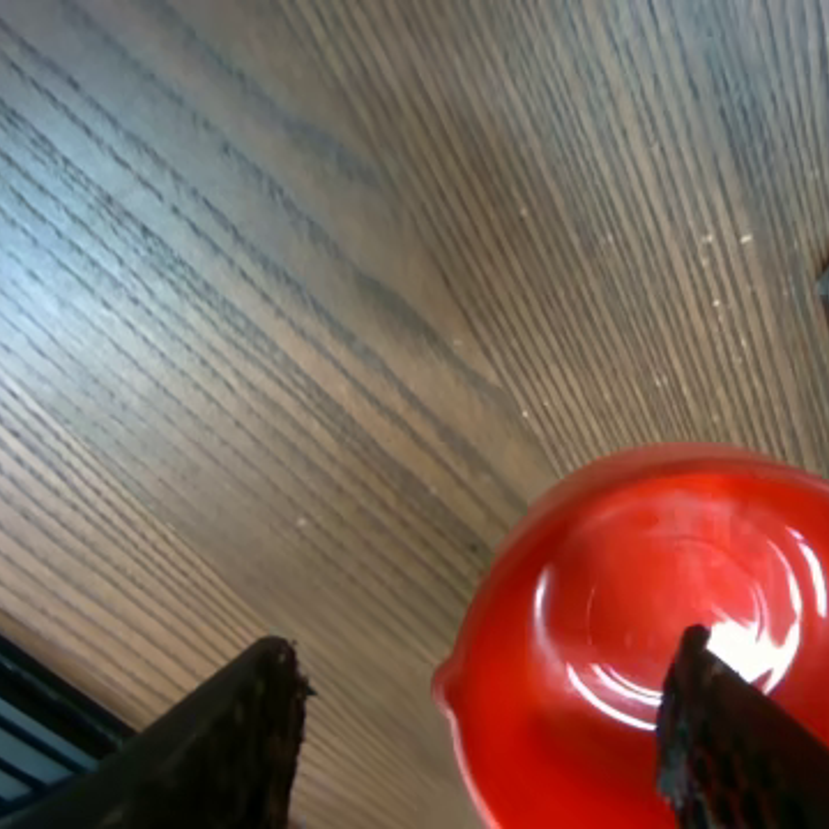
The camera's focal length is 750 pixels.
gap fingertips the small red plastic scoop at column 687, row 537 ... 3.2 cm
